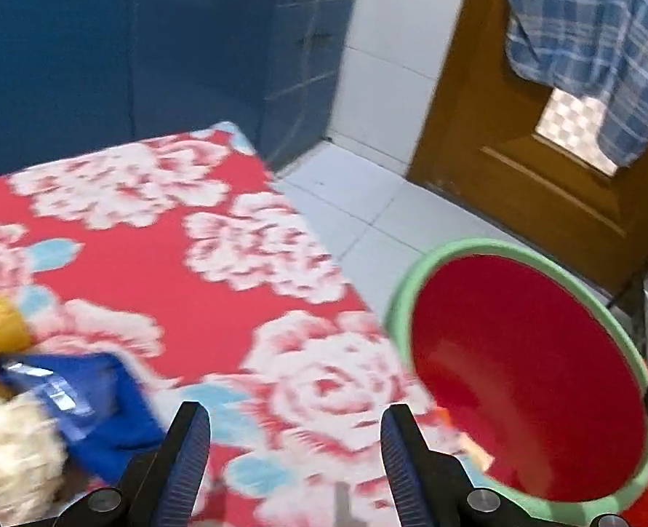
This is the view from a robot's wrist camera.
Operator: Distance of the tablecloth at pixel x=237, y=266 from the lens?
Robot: 284mm
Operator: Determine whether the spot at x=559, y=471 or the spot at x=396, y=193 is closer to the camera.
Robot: the spot at x=559, y=471
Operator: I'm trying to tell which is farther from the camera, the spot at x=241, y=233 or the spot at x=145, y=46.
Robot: the spot at x=145, y=46
